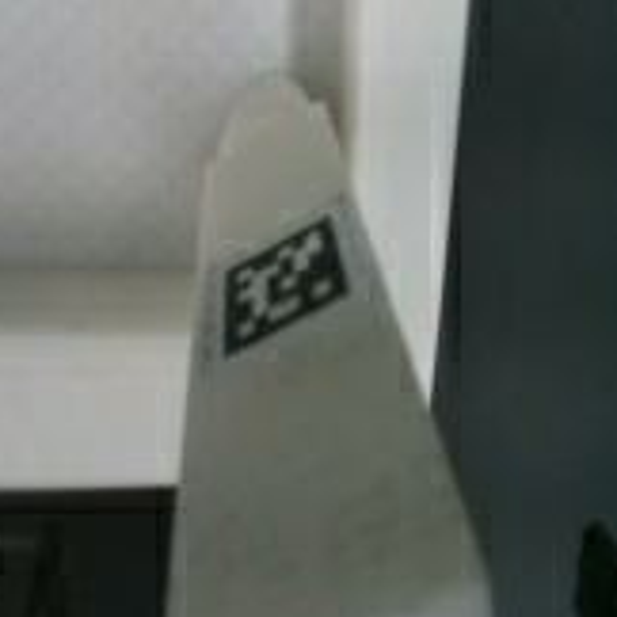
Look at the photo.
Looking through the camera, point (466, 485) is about 22.2 cm away.
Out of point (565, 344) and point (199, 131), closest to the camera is point (199, 131).
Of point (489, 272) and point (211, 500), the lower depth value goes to point (211, 500).
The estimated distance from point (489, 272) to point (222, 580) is 15.7 cm.
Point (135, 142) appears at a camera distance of 17.3 cm.
